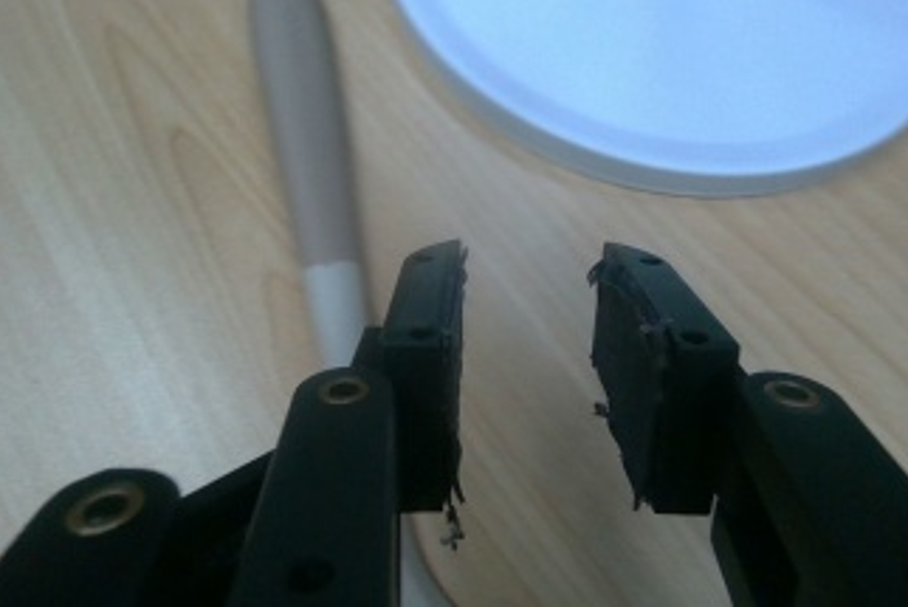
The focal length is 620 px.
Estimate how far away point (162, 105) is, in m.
0.192
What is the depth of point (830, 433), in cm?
6.3
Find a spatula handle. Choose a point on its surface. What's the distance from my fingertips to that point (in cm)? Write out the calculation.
Where the fingertips would meet: pixel (518, 303), depth ≈ 11.2 cm
Spatula handle: pixel (297, 111), depth ≈ 18.6 cm
Forward = object depth - fingertip depth = 18.6 - 11.2 = 7.4 cm
Right of the fingertips ≈ -6.1 cm
Down from the fingertips ≈ -5.4 cm
Distance = √(forward² + right² + down²) = √(7.4² + (-6.1)² + (-5.4)²) = 11.0 cm
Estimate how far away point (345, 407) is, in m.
0.068
